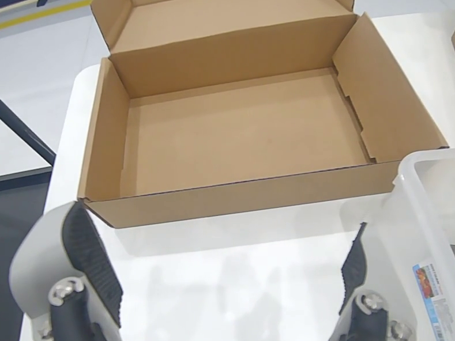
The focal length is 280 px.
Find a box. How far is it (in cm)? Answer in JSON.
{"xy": [244, 88], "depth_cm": 36.9}
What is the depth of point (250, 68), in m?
0.360
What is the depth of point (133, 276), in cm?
27.7
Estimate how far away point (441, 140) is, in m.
0.224
